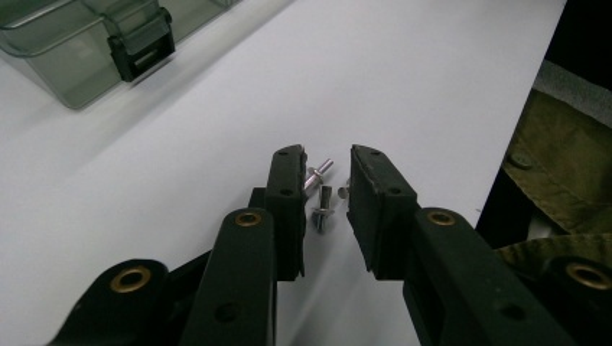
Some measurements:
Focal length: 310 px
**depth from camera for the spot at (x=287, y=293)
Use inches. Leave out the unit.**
4.3

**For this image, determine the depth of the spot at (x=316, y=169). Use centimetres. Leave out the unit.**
13.3

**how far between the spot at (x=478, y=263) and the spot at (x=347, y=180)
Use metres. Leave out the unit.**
0.078

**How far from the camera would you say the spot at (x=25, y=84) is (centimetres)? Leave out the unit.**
13.6

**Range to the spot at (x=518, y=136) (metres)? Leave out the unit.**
0.233

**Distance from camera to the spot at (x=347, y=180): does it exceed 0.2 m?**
No

